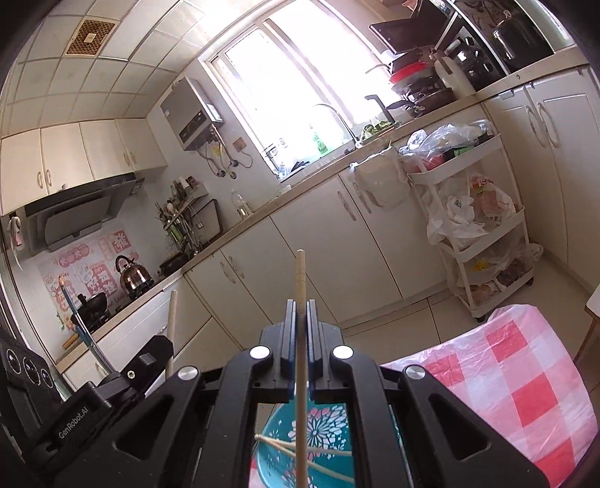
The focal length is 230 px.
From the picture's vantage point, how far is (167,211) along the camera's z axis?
1701 millimetres

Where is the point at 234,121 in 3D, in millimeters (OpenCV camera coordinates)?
(-496, -957, 1451)

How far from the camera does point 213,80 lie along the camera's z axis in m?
1.367

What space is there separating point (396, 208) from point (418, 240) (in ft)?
0.581

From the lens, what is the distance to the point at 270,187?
156.5 centimetres

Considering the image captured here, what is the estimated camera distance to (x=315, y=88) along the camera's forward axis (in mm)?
1313

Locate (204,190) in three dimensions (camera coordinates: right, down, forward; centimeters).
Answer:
(-77.3, -48.4, 168.8)

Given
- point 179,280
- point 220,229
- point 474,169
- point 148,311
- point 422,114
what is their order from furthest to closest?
point 220,229 > point 179,280 > point 148,311 > point 422,114 > point 474,169

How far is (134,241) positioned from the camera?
5.253 feet

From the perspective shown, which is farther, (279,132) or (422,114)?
(279,132)

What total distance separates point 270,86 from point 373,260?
1440 millimetres

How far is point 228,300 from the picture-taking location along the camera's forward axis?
134.3 cm

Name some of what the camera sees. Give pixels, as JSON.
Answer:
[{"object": "red-checked cloth", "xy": [517, 375]}]

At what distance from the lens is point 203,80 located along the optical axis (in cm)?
136.7

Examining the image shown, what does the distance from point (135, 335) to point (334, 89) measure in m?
1.911

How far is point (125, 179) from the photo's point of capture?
47.91 inches

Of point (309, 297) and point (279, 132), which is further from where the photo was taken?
point (279, 132)

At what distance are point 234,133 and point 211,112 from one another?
0.244m
